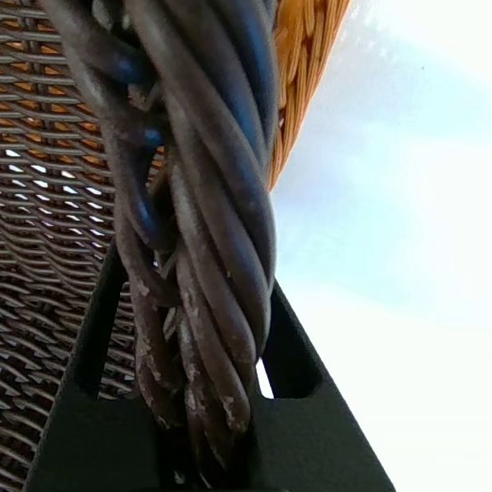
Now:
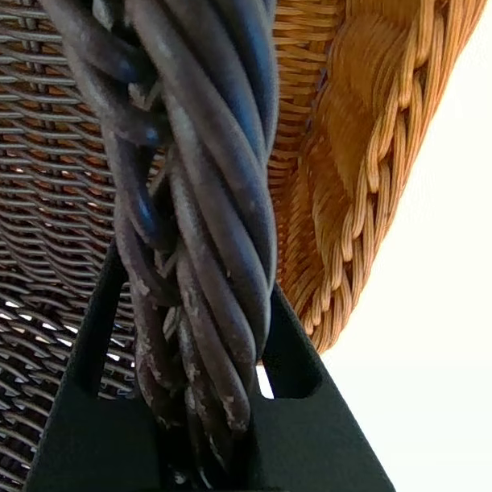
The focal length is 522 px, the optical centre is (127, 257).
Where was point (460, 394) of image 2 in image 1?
[381, 325]
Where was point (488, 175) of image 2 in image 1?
[424, 103]
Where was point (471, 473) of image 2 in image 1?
[384, 407]
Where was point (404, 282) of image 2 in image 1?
[342, 207]
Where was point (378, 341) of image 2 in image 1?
[314, 267]
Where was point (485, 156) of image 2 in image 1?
[424, 85]
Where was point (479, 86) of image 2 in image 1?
[424, 15]
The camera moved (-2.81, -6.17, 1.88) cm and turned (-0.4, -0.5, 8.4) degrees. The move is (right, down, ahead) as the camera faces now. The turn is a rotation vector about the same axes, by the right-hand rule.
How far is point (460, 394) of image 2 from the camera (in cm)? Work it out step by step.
Same point in image 1: (381, 325)
Lens distortion: small
Without the rotation = (381, 325) rotated by (0.4, 0.5, -8.4) degrees = (393, 283)
Parallax in y = 283 - 394 = -111 px
Pixels from centre = 283 - 257 = 26 px
Depth = (focal length × move down - pixels from centre × move ahead) / parallax = (522 × (-6.17) - 26 × 1.88) / (-111) = (-3220.74 - 48.88) / (-111) = -3269.62 / (-111) = 29.5 cm
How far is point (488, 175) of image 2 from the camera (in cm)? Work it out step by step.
Same point in image 1: (424, 103)
Lens distortion: small
Without the rotation = (424, 103) rotated by (0.4, 0.5, -8.4) degrees = (405, 56)
Parallax in y = 56 - 175 = -119 px
Pixels from centre = 56 - 257 = -201 px
Depth = (focal length × move down - pixels from centre × move ahead) / parallax = (522 × (-6.17) - (-201) × 1.88) / (-119) = (-3220.74 - (-377.88)) / (-119) = -2842.86 / (-119) = 23.9 cm
